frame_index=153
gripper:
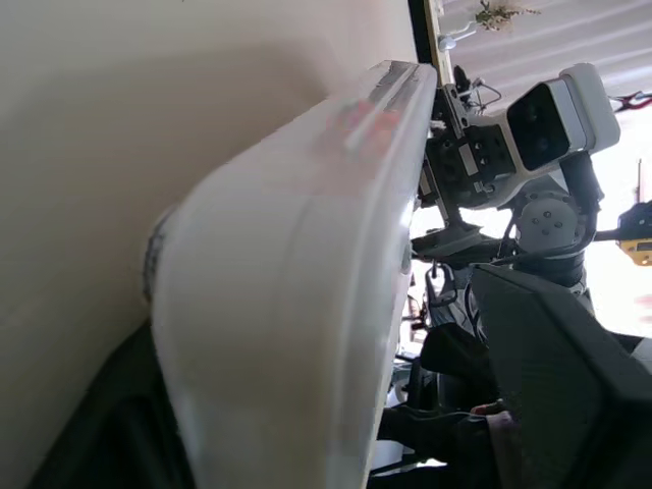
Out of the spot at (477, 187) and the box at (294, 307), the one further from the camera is the spot at (477, 187).
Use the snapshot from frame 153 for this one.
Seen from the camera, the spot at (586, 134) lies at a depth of 211 mm.
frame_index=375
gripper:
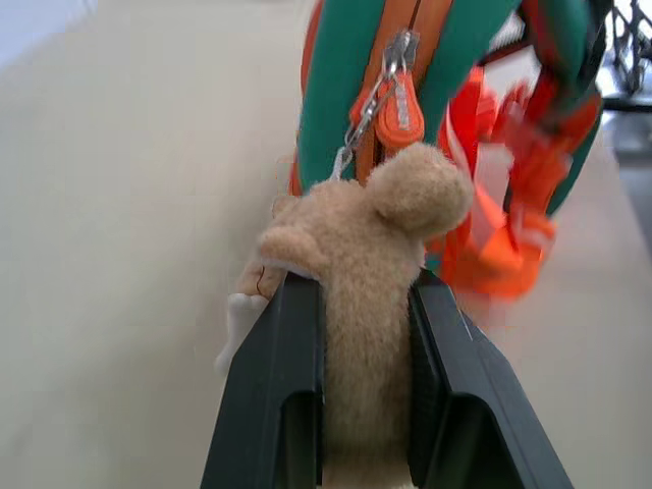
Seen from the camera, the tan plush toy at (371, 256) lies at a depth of 78 mm.
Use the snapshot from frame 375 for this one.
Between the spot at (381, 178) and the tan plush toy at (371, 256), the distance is 17 mm.
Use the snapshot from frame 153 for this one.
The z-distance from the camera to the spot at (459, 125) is 245 mm.
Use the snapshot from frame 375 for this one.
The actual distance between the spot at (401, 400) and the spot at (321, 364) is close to 19 mm.
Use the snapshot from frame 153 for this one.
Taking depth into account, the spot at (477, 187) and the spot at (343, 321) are 223 mm apart.
